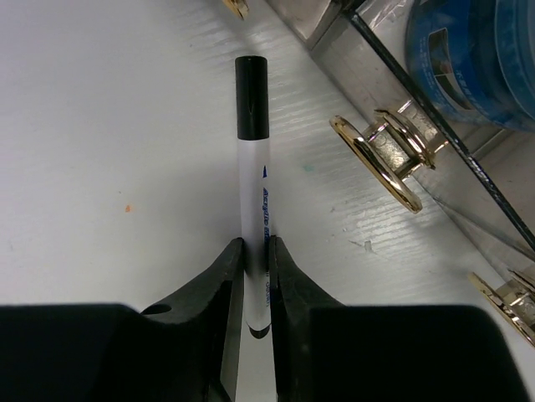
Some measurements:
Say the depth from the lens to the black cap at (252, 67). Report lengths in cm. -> 11.9 cm
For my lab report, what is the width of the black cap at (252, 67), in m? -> 0.011 m
